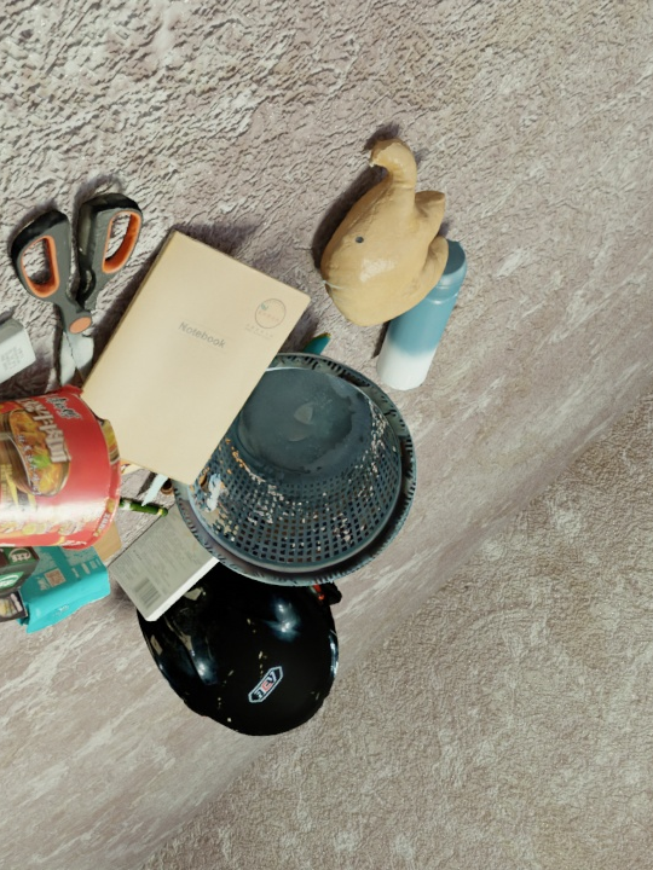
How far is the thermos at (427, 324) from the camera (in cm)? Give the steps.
Opposite edges: (451, 239), (392, 389)
Physical size across the line of sight ≈ 18.6 cm
Apparent size = √((451 − 392)² + (389 − 239)²) = 161 px
Focal length ≈ 1110 px
Distance = focal length × physical size / apparent size = 1110 × 18.6 / 161 = 128.2 cm
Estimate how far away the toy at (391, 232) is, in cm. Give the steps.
Opposite edges: (413, 152), (338, 310)
Physical size across the line of sight ≈ 16.8 cm
Apparent size = √((413 − 338)² + (310 − 152)²) = 175 px
Distance = focal length × physical size / apparent size = 1110 × 16.8 / 175 = 106.6 cm
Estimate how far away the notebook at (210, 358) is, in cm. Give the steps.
Opposite edges: (244, 263), (129, 464)
Physical size across the line of sight ≈ 20.0 cm
Apparent size = √((244 − 129)² + (464 − 263)²) = 232 px
Distance = focal length × physical size / apparent size = 1110 × 20.0 / 232 = 95.7 cm
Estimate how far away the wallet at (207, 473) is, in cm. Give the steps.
Opposite edges: (176, 495), (239, 446)
Physical size across the line of sight ≈ 9.2 cm
Apparent size = √((239 − 176)² + (495 − 446)²) = 80 px
Distance = focal length × physical size / apparent size = 1110 × 9.2 / 80 = 127.7 cm
